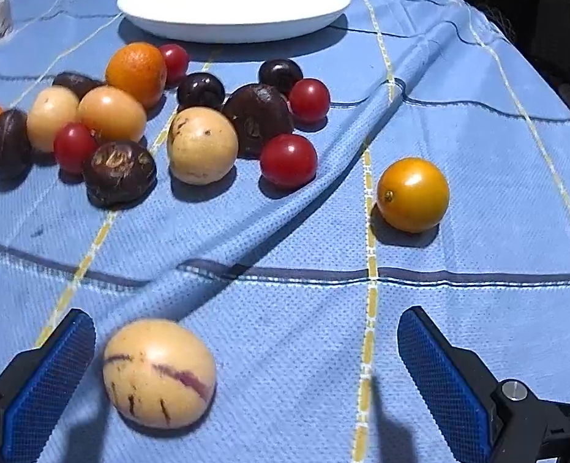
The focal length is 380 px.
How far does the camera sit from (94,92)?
19.3 cm

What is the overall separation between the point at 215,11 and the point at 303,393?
0.398 m

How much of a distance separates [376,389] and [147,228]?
0.131 metres

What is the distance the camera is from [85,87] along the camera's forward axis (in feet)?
0.700

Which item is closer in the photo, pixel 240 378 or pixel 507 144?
pixel 240 378

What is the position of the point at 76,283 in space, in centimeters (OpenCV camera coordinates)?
(-9.7, 2.6, 15.7)

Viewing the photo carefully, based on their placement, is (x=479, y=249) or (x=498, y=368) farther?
(x=479, y=249)

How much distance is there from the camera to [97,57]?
0.298 m

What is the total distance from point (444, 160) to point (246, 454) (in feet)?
0.671

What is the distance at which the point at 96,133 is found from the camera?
0.192m

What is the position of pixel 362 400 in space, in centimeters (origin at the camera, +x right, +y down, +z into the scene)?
(3.2, 6.6, 13.6)

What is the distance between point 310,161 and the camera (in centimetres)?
19.1

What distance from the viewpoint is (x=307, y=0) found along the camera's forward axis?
0.393 meters

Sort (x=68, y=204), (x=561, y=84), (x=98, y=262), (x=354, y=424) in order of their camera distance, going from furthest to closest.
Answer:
(x=561, y=84)
(x=68, y=204)
(x=98, y=262)
(x=354, y=424)

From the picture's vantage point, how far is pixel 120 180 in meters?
0.176

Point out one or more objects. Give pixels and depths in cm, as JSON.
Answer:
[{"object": "striped yellow melon", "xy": [160, 373], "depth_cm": 10.7}]

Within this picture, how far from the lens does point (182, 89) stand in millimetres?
231

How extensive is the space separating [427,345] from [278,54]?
29.0 centimetres
